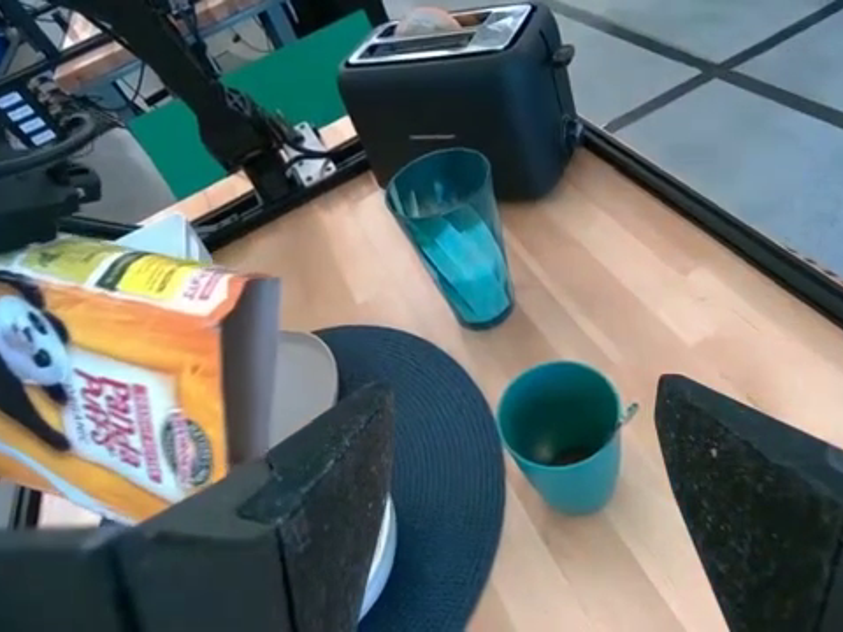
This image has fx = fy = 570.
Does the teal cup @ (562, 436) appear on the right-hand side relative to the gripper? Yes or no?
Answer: yes
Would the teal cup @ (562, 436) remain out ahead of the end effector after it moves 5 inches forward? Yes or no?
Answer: yes
